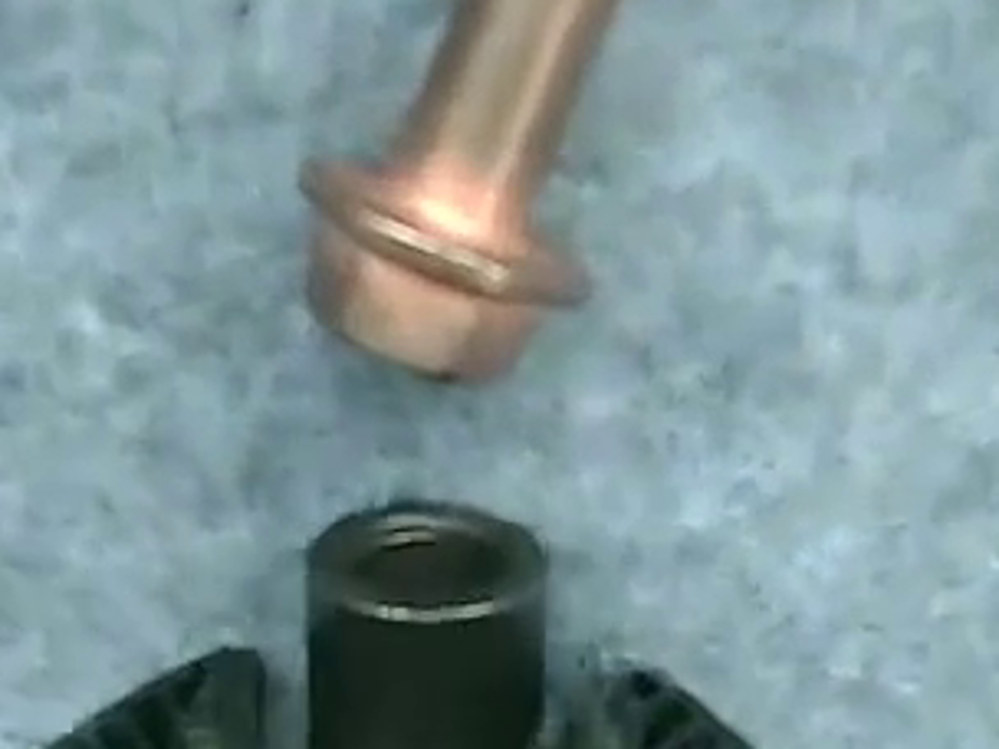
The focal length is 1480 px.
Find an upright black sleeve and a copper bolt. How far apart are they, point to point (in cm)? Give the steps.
Upright black sleeve: at (425, 730), depth ≈ 10.9 cm
Copper bolt: at (530, 24), depth ≈ 9.4 cm
Gap in the image plane ≈ 4.8 cm
Depth gap = 10.9 - 9.4 = 1.5 cm
Straight-line distance = √(gap in the image plane² + depth gap²) = √(4.8² + 1.5²) = 5.0 cm
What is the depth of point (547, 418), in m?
0.116
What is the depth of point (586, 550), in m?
0.120
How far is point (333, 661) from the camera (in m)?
0.109
